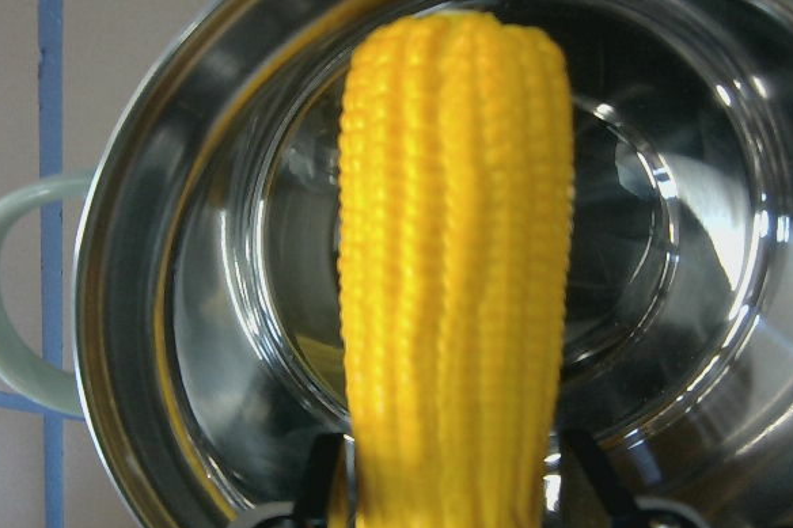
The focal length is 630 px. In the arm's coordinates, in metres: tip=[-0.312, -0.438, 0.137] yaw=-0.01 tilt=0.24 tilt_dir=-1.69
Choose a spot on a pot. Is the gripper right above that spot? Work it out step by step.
Pot: at (691, 22)
Where the gripper would land: (450, 466)
Offset right in the image ~ 0.077 m
Offset up in the image ~ 0.106 m
Image right, in the arm's axes = (cos(yaw), sin(yaw)) = (cos(-0.01), sin(-0.01)) = (1.000, -0.010)
Image up, in the arm's axes = (-sin(yaw), cos(yaw)) = (0.010, 1.000)
Move = offset right * image right + offset up * image up = 0.077 * (1.000, -0.010) + 0.106 * (0.010, 1.000) = (0.078, 0.105) m
Target = tip + move = (-0.312, -0.438) + (0.078, 0.105) = (-0.234, -0.333) m
Length of the move = sqrt(0.078**2 + 0.105**2) = 0.131 m
Lined up (within 0.02 m)? 0.131 >= 0.02, so no
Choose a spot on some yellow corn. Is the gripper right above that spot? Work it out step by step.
Yellow corn: at (456, 140)
Where the gripper would land: (450, 466)
Offset right in the image ~ 0.000 m
Offset up in the image ~ 0.084 m
Image right, in the arm's axes = (cos(yaw), sin(yaw)) = (cos(-0.01), sin(-0.01)) = (1.000, -0.010)
Image up, in the arm's axes = (-sin(yaw), cos(yaw)) = (0.010, 1.000)
Move = offset right * image right + offset up * image up = 0.000 * (1.000, -0.010) + 0.084 * (0.010, 1.000) = (0.001, 0.084) m
Target = tip + move = (-0.312, -0.438) + (0.001, 0.084) = (-0.311, -0.354) m
Length of the move = sqrt(0.001**2 + 0.084**2) = 0.084 m
Lined up (within 0.02 m)? 0.084 >= 0.02, so no
